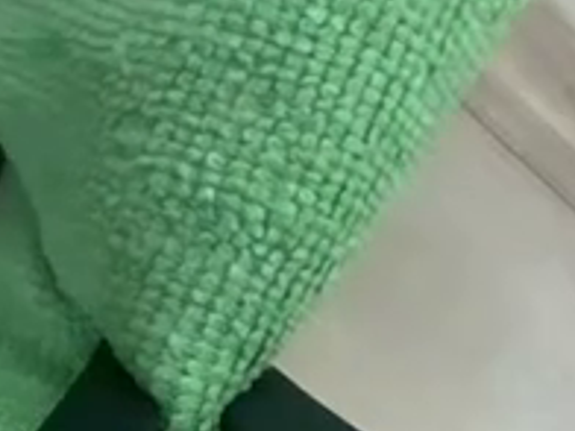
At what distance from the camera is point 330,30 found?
87 mm

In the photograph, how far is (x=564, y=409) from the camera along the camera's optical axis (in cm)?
16.0

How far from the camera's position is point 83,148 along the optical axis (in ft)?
0.300

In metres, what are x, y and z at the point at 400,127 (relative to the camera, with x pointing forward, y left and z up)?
(0.091, -0.010, 0.008)

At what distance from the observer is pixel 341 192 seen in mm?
89

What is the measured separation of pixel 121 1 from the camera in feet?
0.302

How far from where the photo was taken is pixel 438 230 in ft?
0.512

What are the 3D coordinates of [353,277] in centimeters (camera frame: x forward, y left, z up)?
(15.4, -0.9, -1.0)

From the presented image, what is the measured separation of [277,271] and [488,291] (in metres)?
0.077

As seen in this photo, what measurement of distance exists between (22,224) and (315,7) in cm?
4.4

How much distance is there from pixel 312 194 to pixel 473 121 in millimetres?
74

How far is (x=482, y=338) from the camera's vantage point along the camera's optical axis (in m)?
0.158

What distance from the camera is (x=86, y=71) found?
9.2cm

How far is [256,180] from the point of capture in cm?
8.6

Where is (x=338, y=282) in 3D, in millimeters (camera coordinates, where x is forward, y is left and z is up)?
(154, -7, -11)

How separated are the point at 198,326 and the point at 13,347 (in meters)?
0.032
